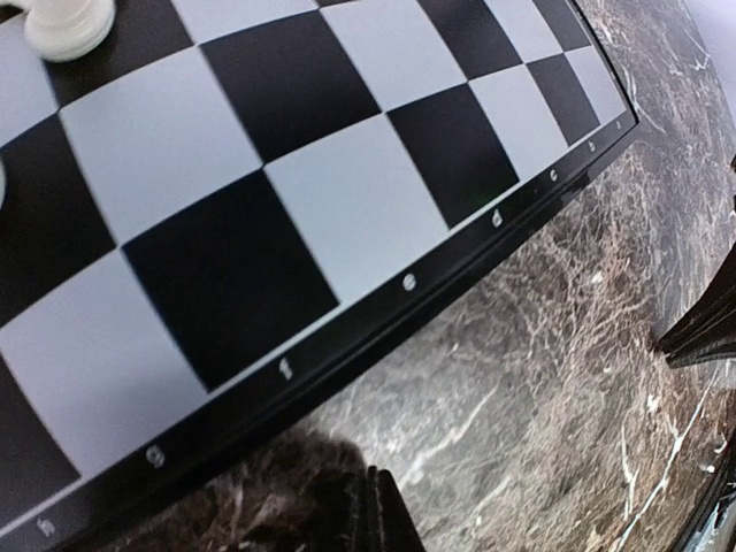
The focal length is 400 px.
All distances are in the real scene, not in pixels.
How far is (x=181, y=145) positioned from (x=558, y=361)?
0.136m

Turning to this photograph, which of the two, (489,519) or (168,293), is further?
(489,519)

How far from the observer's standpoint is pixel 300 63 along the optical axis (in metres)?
0.079

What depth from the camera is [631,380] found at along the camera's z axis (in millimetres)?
154

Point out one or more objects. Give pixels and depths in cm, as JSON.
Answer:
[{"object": "board", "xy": [345, 357], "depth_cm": 7.9}]

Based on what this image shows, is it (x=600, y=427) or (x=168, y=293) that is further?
(x=600, y=427)

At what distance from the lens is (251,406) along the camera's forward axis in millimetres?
71

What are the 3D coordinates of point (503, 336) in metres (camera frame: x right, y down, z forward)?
(0.046, 0.019, 0.119)

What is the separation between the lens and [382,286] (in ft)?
0.274

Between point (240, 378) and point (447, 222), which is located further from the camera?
point (447, 222)

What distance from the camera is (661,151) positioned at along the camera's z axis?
187 mm

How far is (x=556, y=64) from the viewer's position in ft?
0.384

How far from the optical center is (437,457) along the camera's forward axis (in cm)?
10.7

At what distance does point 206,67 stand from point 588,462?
19.4 centimetres

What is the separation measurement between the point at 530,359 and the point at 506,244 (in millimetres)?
48

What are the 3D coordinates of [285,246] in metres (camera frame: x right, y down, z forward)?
(-0.014, -0.006, 0.076)

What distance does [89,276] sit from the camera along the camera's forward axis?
6.0 centimetres

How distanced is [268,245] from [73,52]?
2.36 inches
